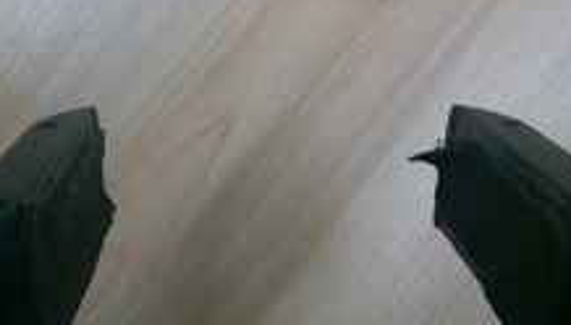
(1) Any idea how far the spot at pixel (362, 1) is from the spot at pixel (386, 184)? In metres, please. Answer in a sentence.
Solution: The actual distance between the spot at pixel (362, 1) and the spot at pixel (386, 184) is close to 0.054 meters.
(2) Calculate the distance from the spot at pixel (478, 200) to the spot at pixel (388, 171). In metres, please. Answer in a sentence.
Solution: Measured in 3D, the distance from the spot at pixel (478, 200) to the spot at pixel (388, 171) is 0.069 meters.
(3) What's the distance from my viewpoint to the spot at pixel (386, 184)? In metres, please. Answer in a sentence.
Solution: The spot at pixel (386, 184) sits 0.167 meters from the camera.
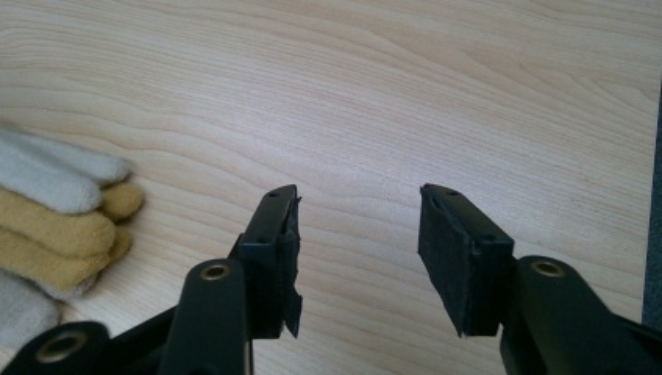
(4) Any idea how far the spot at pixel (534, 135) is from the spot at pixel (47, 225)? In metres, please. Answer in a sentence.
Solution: The actual distance between the spot at pixel (534, 135) and the spot at pixel (47, 225) is close to 0.249 meters.
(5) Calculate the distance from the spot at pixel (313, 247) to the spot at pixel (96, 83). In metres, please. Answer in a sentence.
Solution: Measured in 3D, the distance from the spot at pixel (313, 247) to the spot at pixel (96, 83) is 0.186 meters.
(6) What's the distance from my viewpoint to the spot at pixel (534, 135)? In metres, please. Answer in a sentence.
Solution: The spot at pixel (534, 135) sits 0.184 meters from the camera.
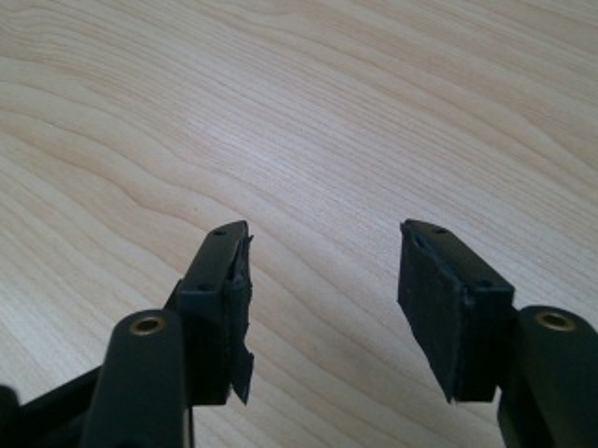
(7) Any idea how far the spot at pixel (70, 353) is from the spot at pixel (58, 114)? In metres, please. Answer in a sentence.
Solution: The actual distance between the spot at pixel (70, 353) and the spot at pixel (58, 114) is close to 0.119 meters.
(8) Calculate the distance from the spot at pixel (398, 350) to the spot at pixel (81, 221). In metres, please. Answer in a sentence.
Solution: Measured in 3D, the distance from the spot at pixel (398, 350) to the spot at pixel (81, 221) is 0.139 meters.
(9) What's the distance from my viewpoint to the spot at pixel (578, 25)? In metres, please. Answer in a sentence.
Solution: The spot at pixel (578, 25) sits 0.198 meters from the camera.
